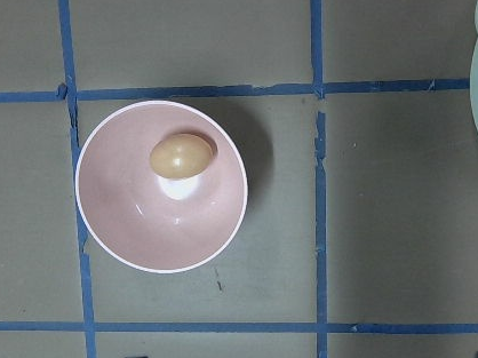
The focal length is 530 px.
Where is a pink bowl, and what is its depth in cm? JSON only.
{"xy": [161, 235], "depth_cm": 50.2}
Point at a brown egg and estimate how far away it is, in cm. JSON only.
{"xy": [181, 156], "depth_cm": 48.3}
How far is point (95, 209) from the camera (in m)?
0.47
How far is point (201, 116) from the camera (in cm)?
43.6
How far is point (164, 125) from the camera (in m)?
0.48
